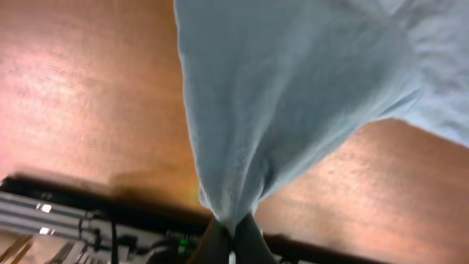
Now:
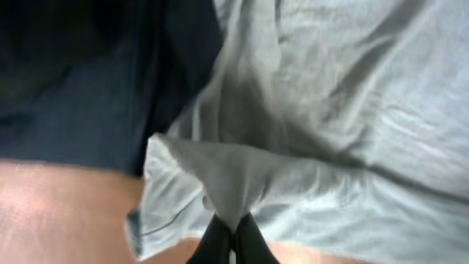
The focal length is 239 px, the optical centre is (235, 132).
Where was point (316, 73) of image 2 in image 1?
out of view
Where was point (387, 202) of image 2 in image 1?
out of view
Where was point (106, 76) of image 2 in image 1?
out of view
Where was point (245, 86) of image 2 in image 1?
out of view
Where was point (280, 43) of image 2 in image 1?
out of view
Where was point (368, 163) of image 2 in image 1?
out of view
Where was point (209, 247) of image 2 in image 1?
on the gripper
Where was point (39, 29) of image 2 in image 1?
out of view
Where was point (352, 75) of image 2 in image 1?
out of view
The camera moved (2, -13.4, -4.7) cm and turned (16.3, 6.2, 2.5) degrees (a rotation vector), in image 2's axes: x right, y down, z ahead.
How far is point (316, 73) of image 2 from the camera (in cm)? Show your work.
Same point in image 1: out of view, so can't triangulate
Depth by eye ≈ 21.3 cm
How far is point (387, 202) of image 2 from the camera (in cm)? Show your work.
Same point in image 1: out of view, so can't triangulate
Depth by eye ≈ 24.5 cm
